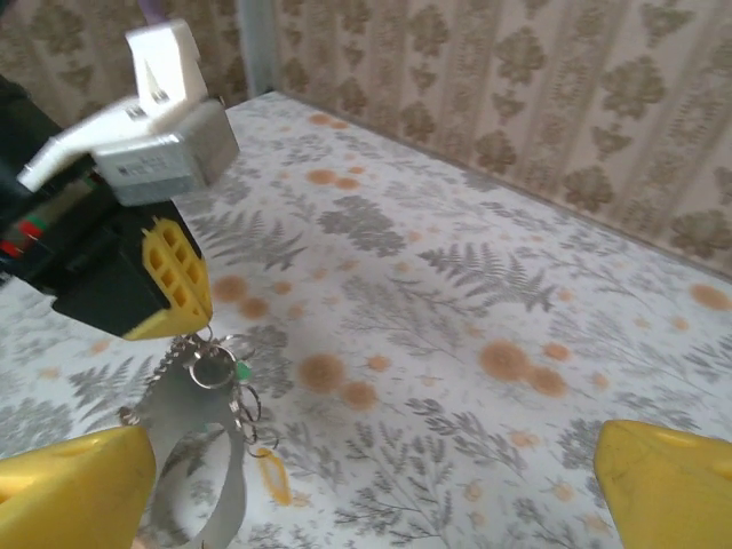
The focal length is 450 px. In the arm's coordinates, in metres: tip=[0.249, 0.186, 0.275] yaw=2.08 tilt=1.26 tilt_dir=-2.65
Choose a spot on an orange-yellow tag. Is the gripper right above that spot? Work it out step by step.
Orange-yellow tag: pixel (270, 463)
Spot straight below the gripper: below the picture
Offset right in the picture ≈ -0.071 m
Offset up in the picture ≈ 0.112 m
Picture right, in the arm's axes = (cos(yaw), sin(yaw)) = (cos(2.08), sin(2.08)) = (-0.487, 0.873)
Picture up, in the arm's axes = (-sin(yaw), cos(yaw)) = (-0.873, -0.487)
Move = offset right × picture right + offset up × picture up = -0.071 × (-0.487, 0.873) + 0.112 × (-0.873, -0.487) = (-0.063, -0.117) m
Target = tip + move = (0.249, 0.186) + (-0.063, -0.117) = (0.186, 0.069) m
Distance to move = √((-0.063)² + (-0.117)²) = 0.133 m
Lined up (within 0.02 m)? 0.133 ≥ 0.02, so no
